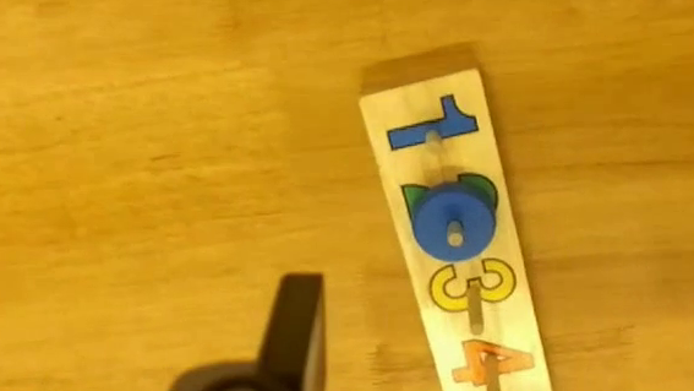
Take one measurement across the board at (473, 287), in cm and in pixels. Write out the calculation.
Physical size ~ 5.4 cm
Edges: (416, 302), (525, 275)
Size in pixels = sqrt((525 - 416)**2 + (302 - 275)**2) = 112 px
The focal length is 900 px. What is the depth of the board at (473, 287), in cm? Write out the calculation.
Distance from the camera = focal length * physical size / size in pixels = 900 * 5.4 / 112 = 43.4 cm
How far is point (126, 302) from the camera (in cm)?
44.6
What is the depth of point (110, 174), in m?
0.41
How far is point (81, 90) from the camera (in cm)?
39.6
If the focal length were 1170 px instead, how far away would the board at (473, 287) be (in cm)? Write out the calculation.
Distance from the camera = focal length * physical size / size in pixels = 1170 * 5.4 / 112 = 56.4 cm
